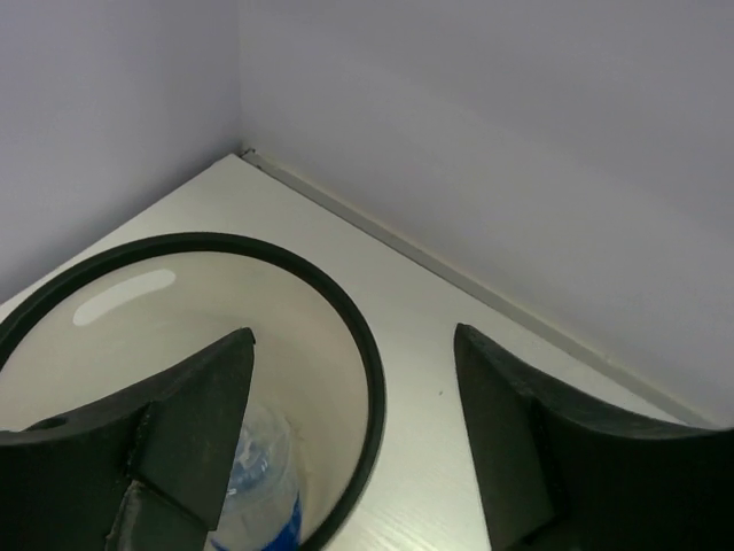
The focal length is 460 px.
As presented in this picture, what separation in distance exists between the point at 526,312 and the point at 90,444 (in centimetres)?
59.8

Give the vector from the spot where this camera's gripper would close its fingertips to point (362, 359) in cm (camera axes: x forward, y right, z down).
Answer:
(9.4, 0.2, 2.4)

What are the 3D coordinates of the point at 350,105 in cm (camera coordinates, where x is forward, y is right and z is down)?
(56.1, -2.3, -21.6)

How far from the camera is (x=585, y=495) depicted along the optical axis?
0.06 m

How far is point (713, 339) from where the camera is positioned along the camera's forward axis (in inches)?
19.38

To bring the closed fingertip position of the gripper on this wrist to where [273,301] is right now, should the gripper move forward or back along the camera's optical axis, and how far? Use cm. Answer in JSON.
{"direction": "forward", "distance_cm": 12.2}

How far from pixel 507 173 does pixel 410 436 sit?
1.000 ft

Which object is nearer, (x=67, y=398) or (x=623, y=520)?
(x=623, y=520)

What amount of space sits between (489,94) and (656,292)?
0.28 m

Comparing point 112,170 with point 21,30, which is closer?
point 21,30

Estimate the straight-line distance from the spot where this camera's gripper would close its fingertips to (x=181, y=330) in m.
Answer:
0.16

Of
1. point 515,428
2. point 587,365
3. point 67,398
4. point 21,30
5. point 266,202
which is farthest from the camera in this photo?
point 266,202

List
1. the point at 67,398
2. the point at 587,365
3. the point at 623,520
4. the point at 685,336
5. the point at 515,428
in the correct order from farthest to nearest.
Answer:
1. the point at 587,365
2. the point at 685,336
3. the point at 67,398
4. the point at 515,428
5. the point at 623,520

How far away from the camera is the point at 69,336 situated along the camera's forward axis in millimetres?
231

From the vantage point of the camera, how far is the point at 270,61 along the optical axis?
0.58 metres

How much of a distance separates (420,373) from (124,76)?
17.95 inches

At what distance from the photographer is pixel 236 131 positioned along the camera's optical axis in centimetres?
68.7

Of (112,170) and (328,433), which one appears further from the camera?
(112,170)

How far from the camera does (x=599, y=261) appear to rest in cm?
51.0

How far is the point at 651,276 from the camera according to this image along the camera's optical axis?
0.49 metres

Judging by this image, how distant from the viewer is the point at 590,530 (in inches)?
2.51

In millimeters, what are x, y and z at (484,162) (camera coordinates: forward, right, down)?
(512, 130, -132)

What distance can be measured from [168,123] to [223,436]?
1.800 ft

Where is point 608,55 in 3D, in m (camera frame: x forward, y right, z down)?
(0.387, 0.206, -0.192)

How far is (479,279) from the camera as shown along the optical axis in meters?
0.62

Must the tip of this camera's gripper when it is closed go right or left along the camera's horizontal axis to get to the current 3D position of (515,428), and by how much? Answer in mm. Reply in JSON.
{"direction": "right", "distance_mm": 33}

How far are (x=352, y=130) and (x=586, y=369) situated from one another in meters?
0.42
